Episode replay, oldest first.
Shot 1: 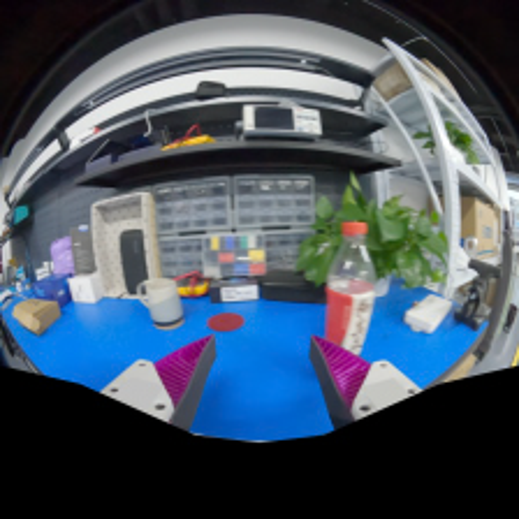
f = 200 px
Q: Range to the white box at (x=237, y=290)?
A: 46.3 cm.
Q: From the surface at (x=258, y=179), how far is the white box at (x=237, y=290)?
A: 46.1 cm.
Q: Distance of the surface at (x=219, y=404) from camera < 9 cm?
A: No.
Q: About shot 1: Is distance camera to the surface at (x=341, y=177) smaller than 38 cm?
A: No.
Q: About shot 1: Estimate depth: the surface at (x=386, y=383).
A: 6.6 cm.
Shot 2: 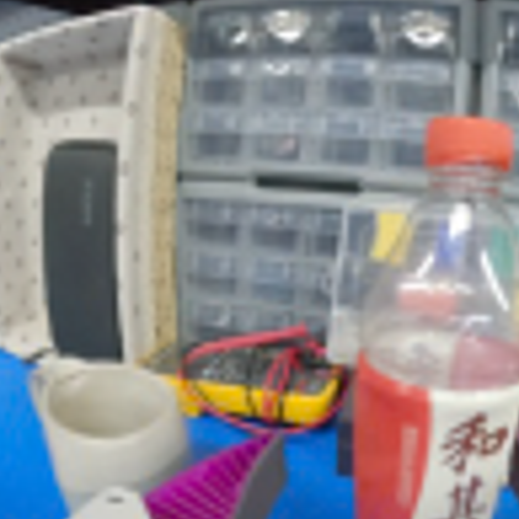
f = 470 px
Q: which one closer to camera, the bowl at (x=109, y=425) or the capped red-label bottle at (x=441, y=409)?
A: The capped red-label bottle.
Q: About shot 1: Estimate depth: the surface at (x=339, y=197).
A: 76.7 cm.
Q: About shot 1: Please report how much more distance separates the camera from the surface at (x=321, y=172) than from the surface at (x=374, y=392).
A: 68.7 cm.
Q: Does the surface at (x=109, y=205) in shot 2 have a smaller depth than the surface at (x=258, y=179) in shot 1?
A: Yes.
